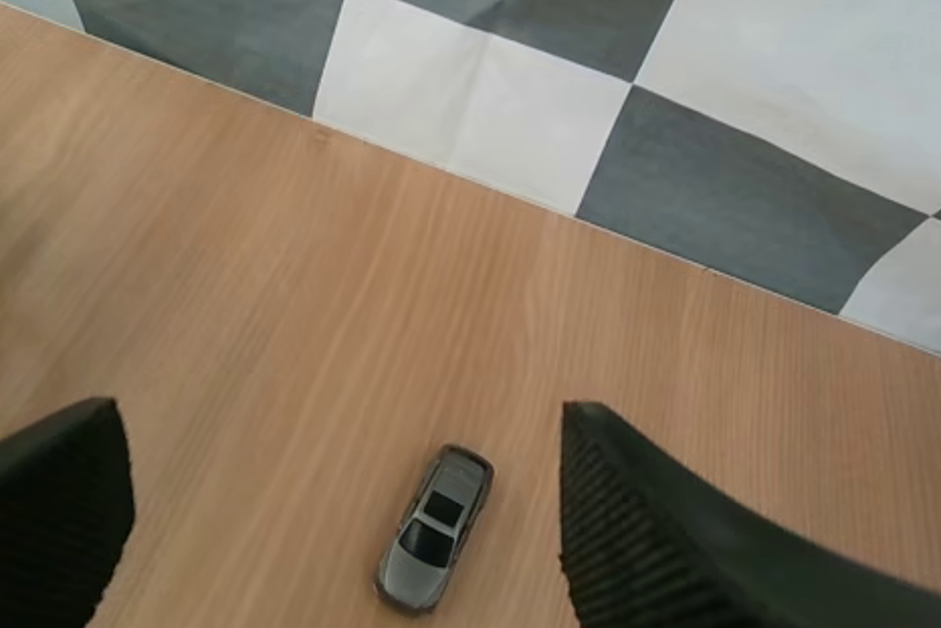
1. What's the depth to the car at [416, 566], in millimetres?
290 millimetres
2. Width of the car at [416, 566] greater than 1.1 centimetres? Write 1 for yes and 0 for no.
1
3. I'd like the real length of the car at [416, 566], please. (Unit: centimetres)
6.3 centimetres
